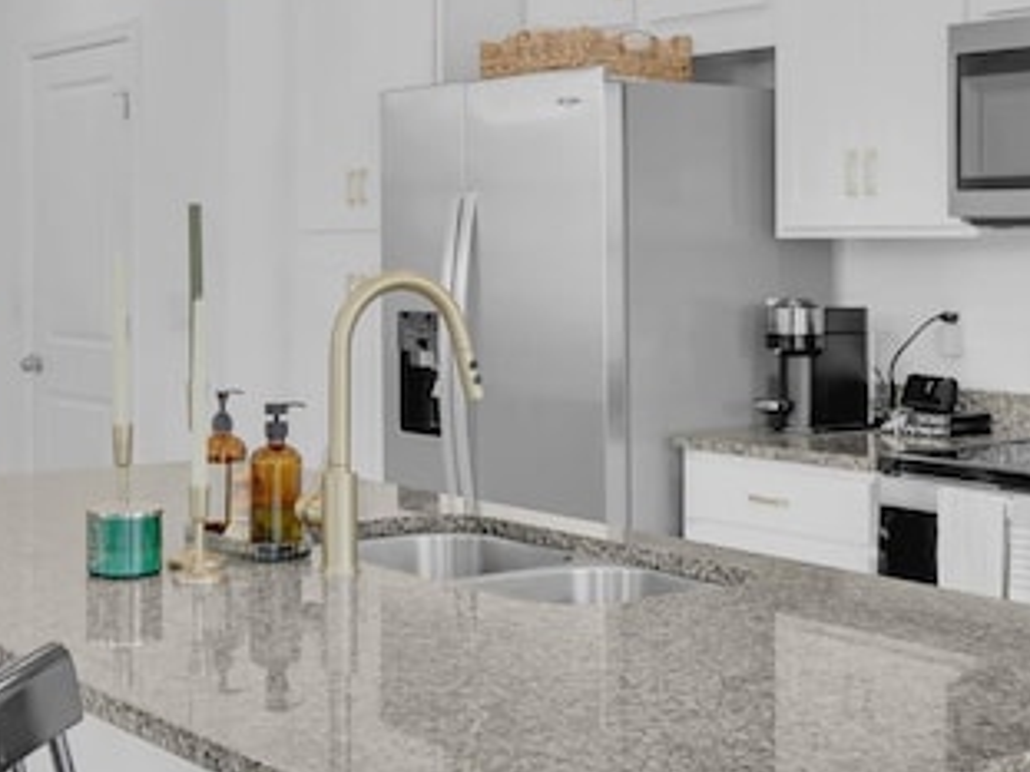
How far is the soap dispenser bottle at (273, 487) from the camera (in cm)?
257.4
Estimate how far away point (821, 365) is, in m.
4.732
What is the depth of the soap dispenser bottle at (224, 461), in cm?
267.0
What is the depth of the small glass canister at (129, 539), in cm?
242.4
